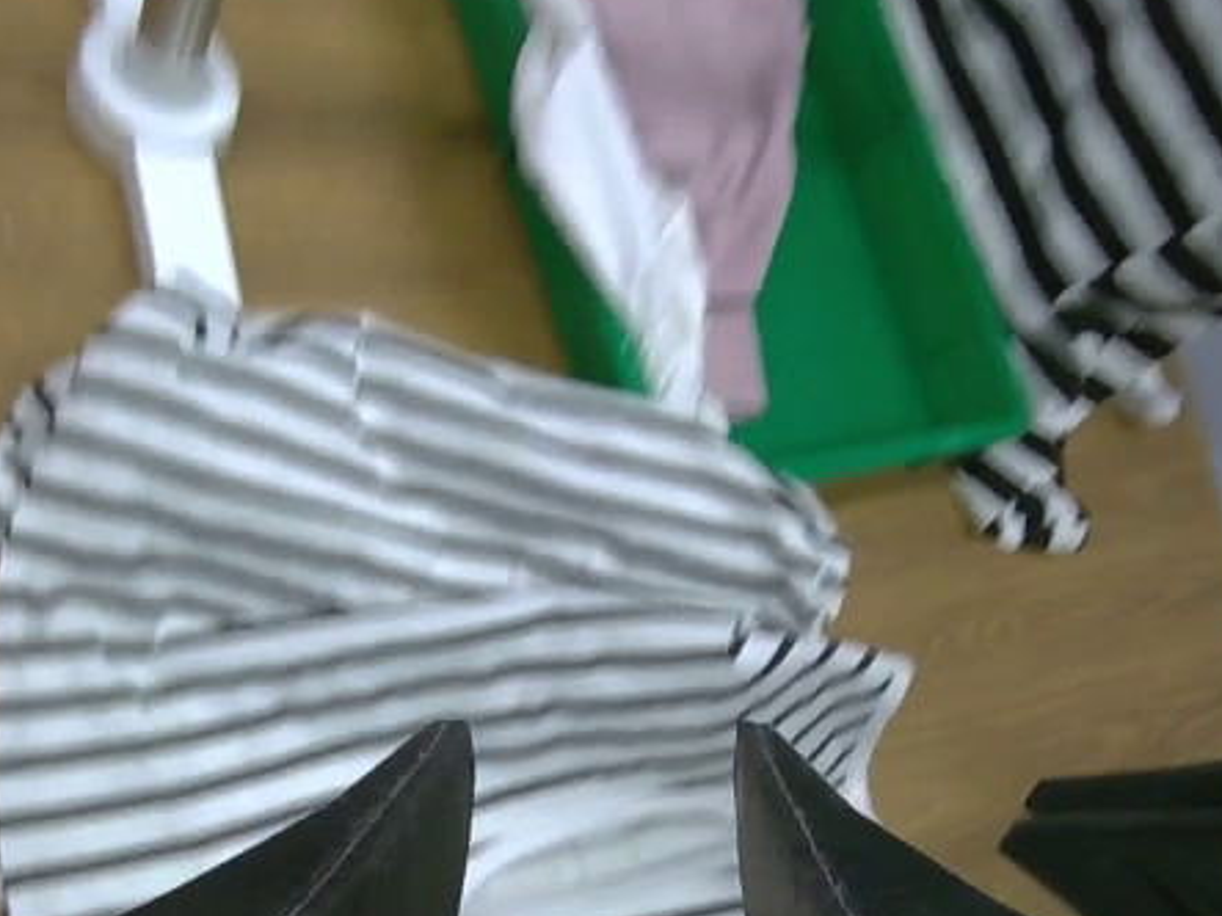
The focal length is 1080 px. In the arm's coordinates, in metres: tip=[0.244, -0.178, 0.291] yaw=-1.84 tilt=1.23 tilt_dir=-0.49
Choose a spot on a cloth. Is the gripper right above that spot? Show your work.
Cloth: pixel (288, 542)
Spot straight below the gripper: (223, 866)
Gap right in the image: about 0.004 m
Gap up in the image: about 0.109 m
Image right, in the arm's axes = (cos(yaw), sin(yaw)) = (cos(-1.84), sin(-1.84)) = (-0.266, -0.964)
Image up, in the arm's axes = (-sin(yaw), cos(yaw)) = (0.964, -0.266)
Move = gap right * image right + gap up * image up = 0.004 * (-0.266, -0.964) + 0.109 * (0.964, -0.266) = (0.104, -0.033) m
Target = tip + move = (0.244, -0.178) + (0.104, -0.033) = (0.348, -0.211) m
Distance to move = sqrt(0.104^2 + (-0.033)^2) = 0.109 m
Lined up (within 0.02 m)? 0.109 >= 0.02, so no
